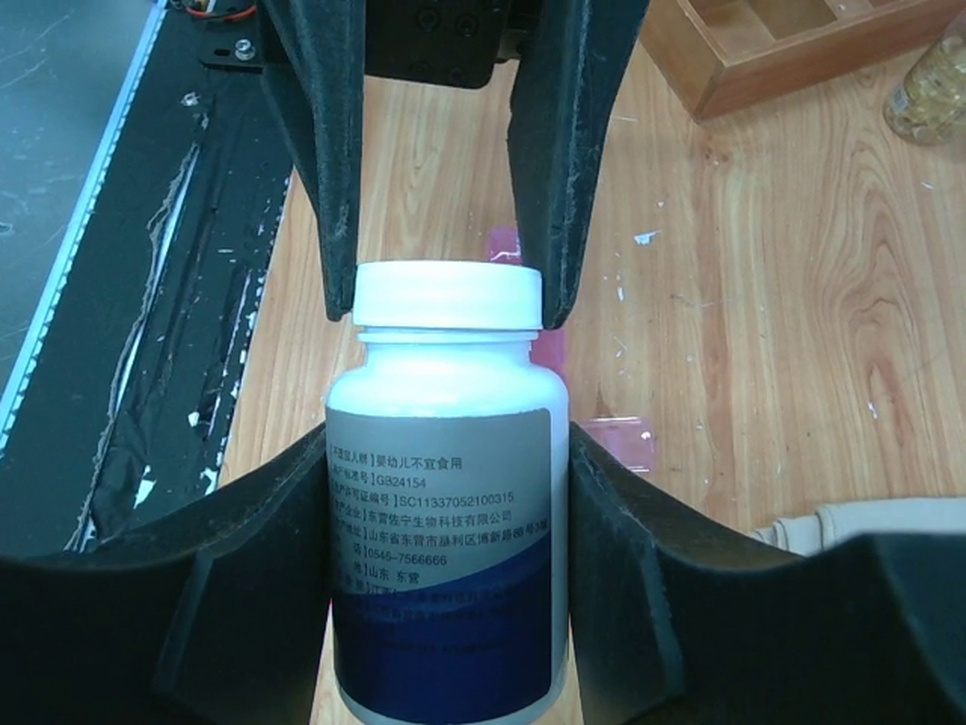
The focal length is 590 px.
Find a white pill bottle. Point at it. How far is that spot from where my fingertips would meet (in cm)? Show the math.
Where the fingertips would meet: at (453, 436), depth ≈ 14.9 cm
White pill bottle: at (449, 455), depth ≈ 9.9 cm
Forward = object depth − fingertip depth = 9.9 − 14.9 = -5.0 cm
Right of the fingertips ≈ 0.1 cm
Down from the fingertips ≈ -0.3 cm
Straight-line distance = √(forward² + right² + down²) = √((-5.0)² + 0.1² + (-0.3)²) = 5.0 cm
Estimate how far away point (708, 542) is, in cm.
7.4
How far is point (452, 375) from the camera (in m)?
0.10
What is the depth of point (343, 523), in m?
0.11
